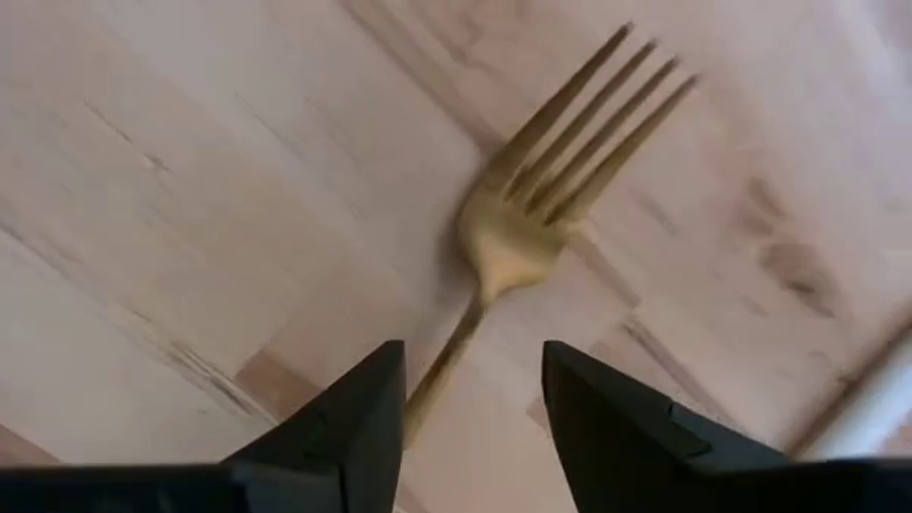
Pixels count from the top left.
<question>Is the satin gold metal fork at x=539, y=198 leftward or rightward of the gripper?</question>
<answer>right</answer>
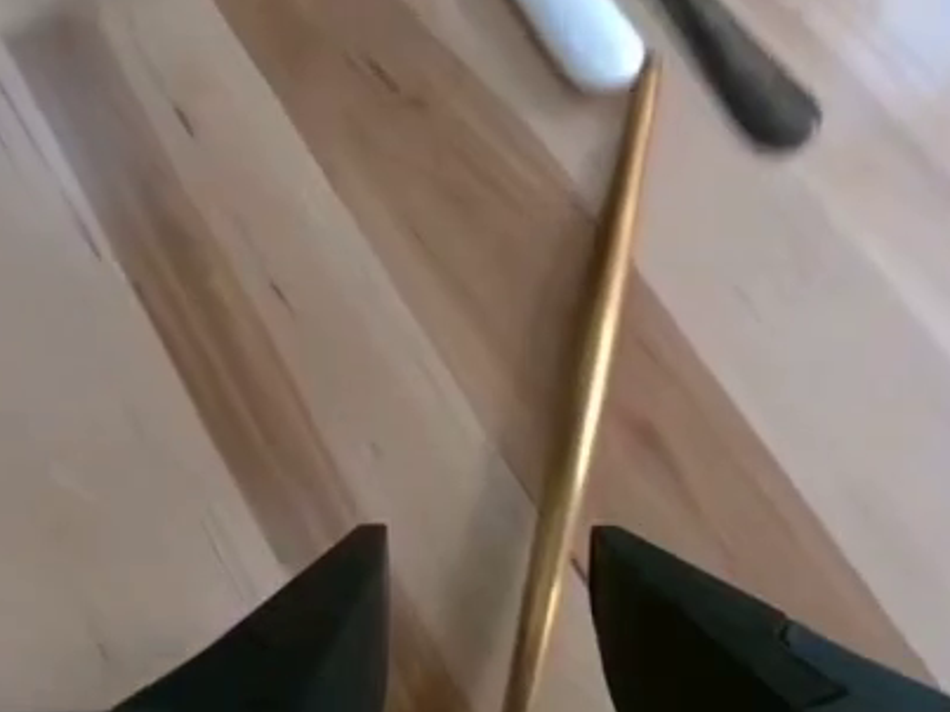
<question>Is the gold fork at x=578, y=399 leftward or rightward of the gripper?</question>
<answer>right</answer>
